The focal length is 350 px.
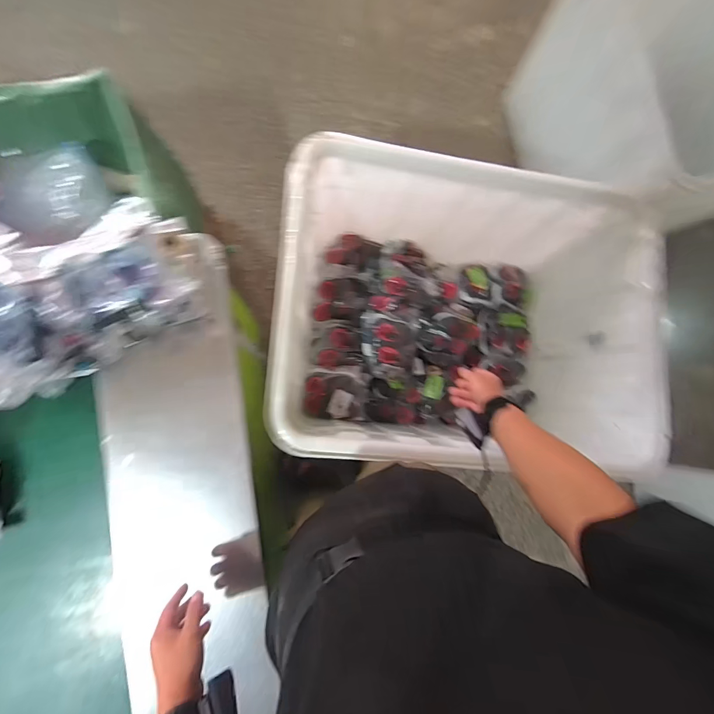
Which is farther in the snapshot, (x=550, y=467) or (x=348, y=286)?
(x=348, y=286)

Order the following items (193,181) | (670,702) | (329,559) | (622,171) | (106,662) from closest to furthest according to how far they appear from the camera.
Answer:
(670,702) < (329,559) < (106,662) < (622,171) < (193,181)

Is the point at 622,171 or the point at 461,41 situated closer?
the point at 622,171

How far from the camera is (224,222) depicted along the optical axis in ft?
4.634

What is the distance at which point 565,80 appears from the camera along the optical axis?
4.118ft

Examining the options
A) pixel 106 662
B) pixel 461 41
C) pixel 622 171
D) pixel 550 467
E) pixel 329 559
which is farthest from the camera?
pixel 461 41

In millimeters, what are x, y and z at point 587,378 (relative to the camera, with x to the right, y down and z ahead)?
(709, 67, 1065)

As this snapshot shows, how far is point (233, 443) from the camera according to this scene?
2.183 feet

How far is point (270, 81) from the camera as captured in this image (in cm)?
154.7

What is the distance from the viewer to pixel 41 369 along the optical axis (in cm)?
54.1

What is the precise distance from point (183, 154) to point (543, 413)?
69.55 inches

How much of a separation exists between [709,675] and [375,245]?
3.718 ft

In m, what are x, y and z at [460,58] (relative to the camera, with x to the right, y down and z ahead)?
(0.490, -1.413, 1.642)

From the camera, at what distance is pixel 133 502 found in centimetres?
63.5

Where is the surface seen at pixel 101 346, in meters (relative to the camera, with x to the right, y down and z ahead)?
(-0.419, -0.017, 0.568)

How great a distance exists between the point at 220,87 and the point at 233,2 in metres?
0.574

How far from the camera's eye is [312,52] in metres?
1.633

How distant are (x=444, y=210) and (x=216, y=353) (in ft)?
2.584

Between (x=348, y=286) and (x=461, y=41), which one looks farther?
(x=461, y=41)

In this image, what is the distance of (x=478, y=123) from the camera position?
1.614m

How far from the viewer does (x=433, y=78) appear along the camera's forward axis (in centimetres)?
167.4

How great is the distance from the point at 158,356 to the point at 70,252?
21.5 cm

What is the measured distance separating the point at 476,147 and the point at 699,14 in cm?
78.8
